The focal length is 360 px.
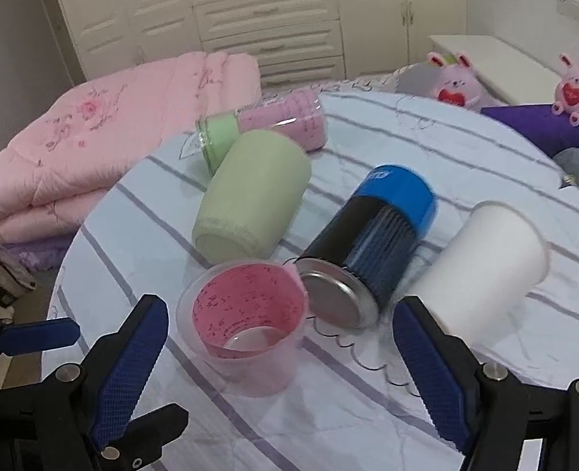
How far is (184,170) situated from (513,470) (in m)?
0.40

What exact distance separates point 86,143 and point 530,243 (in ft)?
3.30

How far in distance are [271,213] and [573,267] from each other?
0.823ft

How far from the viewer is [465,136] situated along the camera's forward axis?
0.36 meters

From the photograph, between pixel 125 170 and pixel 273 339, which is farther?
pixel 125 170

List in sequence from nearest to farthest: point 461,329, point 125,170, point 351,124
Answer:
point 461,329, point 351,124, point 125,170

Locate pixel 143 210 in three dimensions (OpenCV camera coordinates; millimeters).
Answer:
(-156, -25, 356)

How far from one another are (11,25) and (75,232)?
2.72m

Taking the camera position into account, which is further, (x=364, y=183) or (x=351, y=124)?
(x=351, y=124)

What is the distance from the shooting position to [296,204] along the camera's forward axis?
289 millimetres

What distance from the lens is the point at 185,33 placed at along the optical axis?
166.5cm

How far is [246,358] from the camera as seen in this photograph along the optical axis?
0.528 feet

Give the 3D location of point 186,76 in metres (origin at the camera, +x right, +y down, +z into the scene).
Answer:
(-0.371, -0.569, 1.158)

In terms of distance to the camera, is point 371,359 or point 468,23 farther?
point 468,23

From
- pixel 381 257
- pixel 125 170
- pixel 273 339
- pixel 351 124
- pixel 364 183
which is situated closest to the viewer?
pixel 381 257

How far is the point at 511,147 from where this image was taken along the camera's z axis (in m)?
0.34

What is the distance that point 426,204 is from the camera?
0.24 meters

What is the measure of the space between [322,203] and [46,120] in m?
1.15

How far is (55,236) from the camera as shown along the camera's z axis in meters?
0.89

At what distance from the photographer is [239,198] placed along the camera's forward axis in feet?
0.84

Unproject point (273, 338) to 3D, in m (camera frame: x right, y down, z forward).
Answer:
(-0.010, 0.069, 0.232)

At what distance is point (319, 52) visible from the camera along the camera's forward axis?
5.874 feet

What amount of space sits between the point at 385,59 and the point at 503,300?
199.2 centimetres
